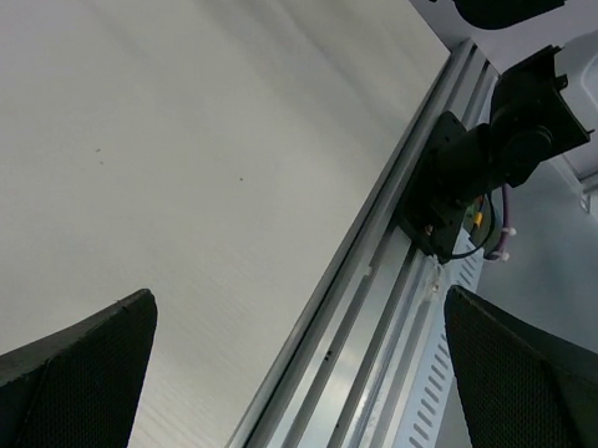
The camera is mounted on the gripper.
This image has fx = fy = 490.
Tell me the distance from the camera to the spot at pixel (75, 91). [centimeters]
The spot at pixel (75, 91) lies at roughly 29.8 centimetres from the camera.
Tell me the distance from the camera to the spot at pixel (550, 172). [centimeters]
The spot at pixel (550, 172) lies at roughly 70.8 centimetres from the camera.
Tell me the distance from the camera to the spot at pixel (47, 370). [centimeters]
The spot at pixel (47, 370) lies at roughly 8.6 centimetres from the camera.
Tell me the distance from the camera to the spot at pixel (475, 153). [centimeters]
The spot at pixel (475, 153) lies at roughly 44.7 centimetres from the camera.
Tell me the distance from the camera to the spot at pixel (437, 283). [centimeters]
The spot at pixel (437, 283) lies at roughly 43.9 centimetres from the camera.
